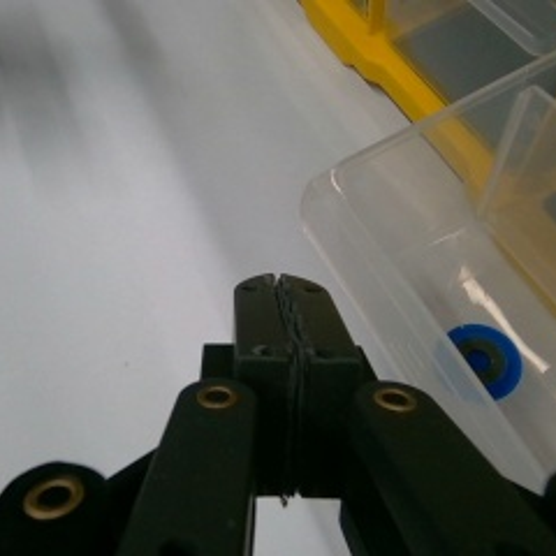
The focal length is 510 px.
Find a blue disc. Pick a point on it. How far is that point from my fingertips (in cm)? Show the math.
Where the fingertips would meet: pixel (266, 307), depth: about 11.2 cm
Blue disc: pixel (487, 350), depth: about 18.5 cm
Ahead = object depth - fingertip depth = 18.5 - 11.2 = 7.3 cm
Right of the fingertips: about 8.8 cm
Down from the fingertips: about 2.1 cm
Distance = sqrt(ahead^2 + right^2 + down^2) = sqrt(7.3^2 + 8.8^2 + 2.1^2) = 11.6 cm
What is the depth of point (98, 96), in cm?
34.1
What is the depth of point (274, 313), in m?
0.094
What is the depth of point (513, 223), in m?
0.215
